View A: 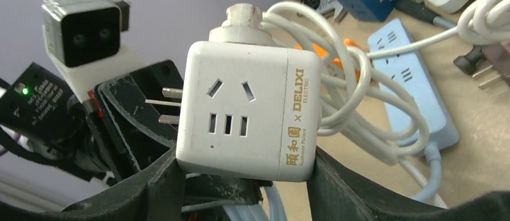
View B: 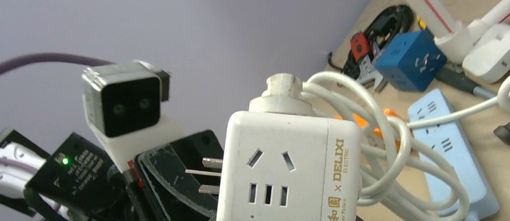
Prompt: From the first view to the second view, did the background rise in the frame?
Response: No.

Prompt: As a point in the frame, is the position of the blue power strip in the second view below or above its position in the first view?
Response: Below.

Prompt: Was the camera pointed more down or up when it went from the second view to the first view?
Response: Down.

